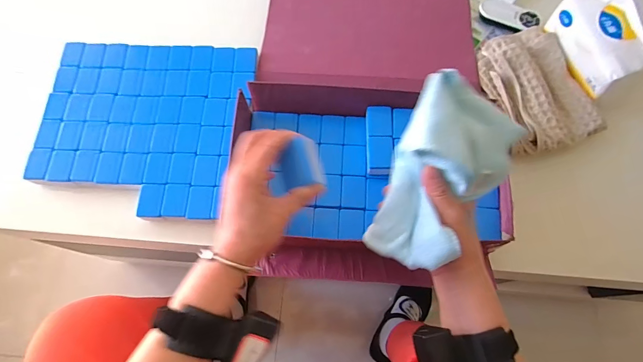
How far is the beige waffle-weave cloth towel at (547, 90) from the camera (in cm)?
54.0
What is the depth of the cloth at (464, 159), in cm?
31.4
